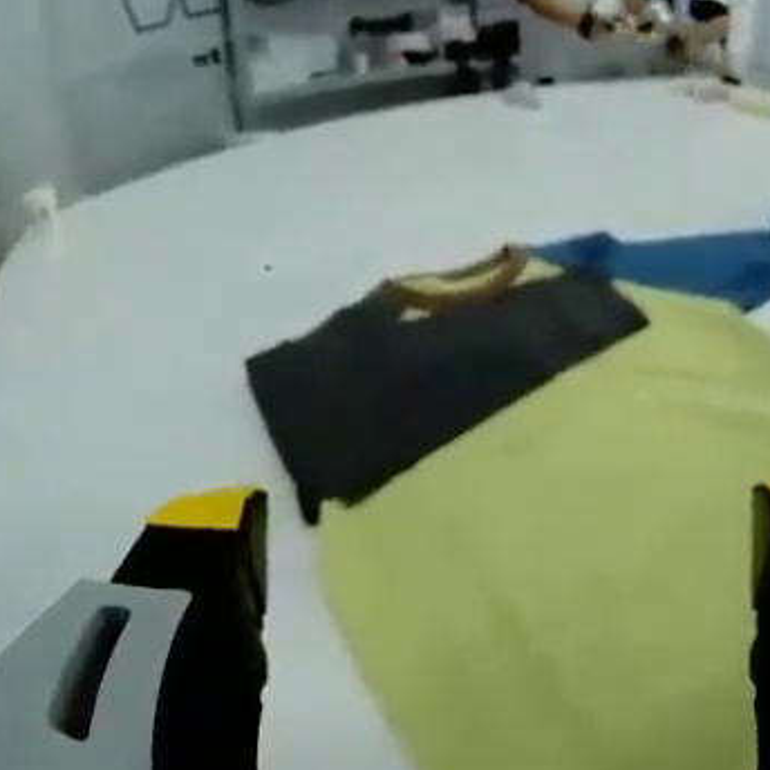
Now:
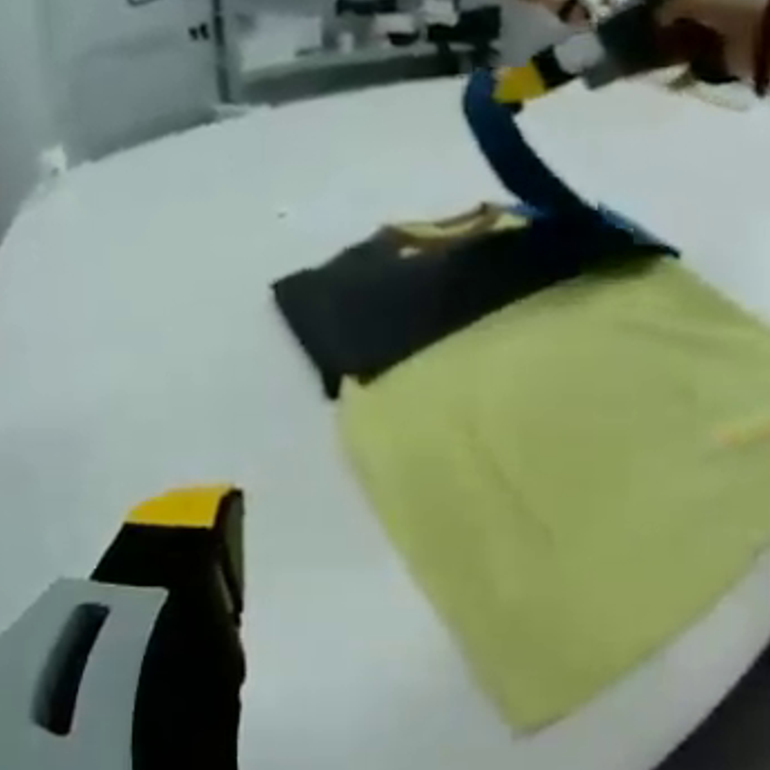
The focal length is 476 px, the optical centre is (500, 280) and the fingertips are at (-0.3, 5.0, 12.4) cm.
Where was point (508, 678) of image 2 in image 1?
out of view
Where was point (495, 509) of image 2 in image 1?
[507, 660]
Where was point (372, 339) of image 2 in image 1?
[363, 440]
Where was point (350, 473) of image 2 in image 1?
[329, 619]
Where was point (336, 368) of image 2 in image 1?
[316, 482]
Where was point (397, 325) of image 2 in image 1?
[393, 421]
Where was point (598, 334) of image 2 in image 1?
[650, 424]
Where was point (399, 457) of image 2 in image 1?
[391, 609]
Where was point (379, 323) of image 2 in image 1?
[372, 418]
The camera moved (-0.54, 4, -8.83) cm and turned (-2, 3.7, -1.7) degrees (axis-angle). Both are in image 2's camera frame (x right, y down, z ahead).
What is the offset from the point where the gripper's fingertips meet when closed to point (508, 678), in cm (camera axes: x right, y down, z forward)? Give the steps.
Same point in image 1: out of view, so can't triangulate
Depth ≈ 16.6 cm
Right of the camera ≈ 0.4 cm
Down from the camera ≈ 18.8 cm
Offset = (right, down, depth) − fingertips = (0.4, 18.8, 16.6) − (-0.3, 5.0, 12.4) = (0.7, 13.8, 4.2) cm
Is that point where the fingertips would close? no
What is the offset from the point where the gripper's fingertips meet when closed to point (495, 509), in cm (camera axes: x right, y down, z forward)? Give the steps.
Same point in image 1: (507, 660)
Lens distortion: too large to triangulate
Depth ≈ 24.7 cm
Right of the camera ≈ -0.3 cm
Down from the camera ≈ 12.9 cm
Offset = (right, down, depth) − fingertips = (-0.3, 12.9, 24.7) − (-0.3, 5.0, 12.4) = (0.0, 7.9, 12.3) cm
Is that point where the fingertips would close? no
